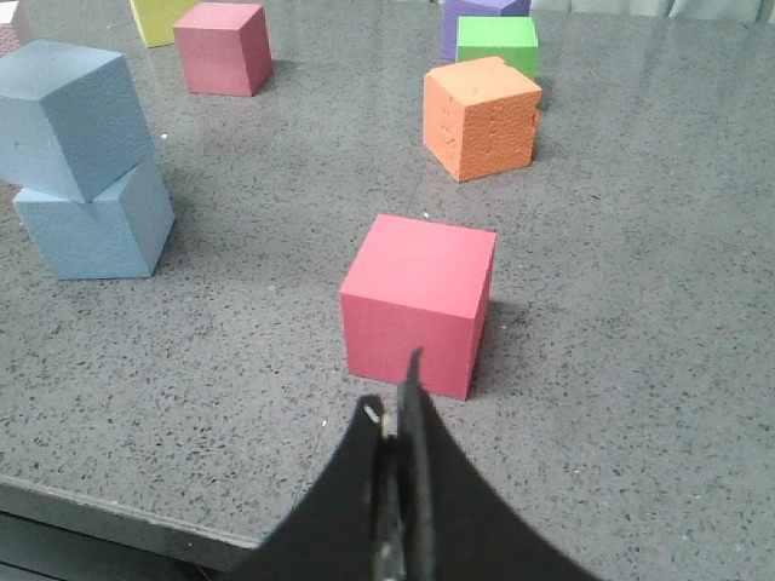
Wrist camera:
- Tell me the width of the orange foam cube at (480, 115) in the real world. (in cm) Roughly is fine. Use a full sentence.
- The estimated width of the orange foam cube at (480, 115) is 8 centimeters.
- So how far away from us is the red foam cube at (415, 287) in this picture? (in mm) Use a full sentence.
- Measured from the camera, the red foam cube at (415, 287) is 267 millimeters away.
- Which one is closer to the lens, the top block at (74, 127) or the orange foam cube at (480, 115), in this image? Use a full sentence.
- Of the top block at (74, 127) and the orange foam cube at (480, 115), nearest the camera position is the top block.
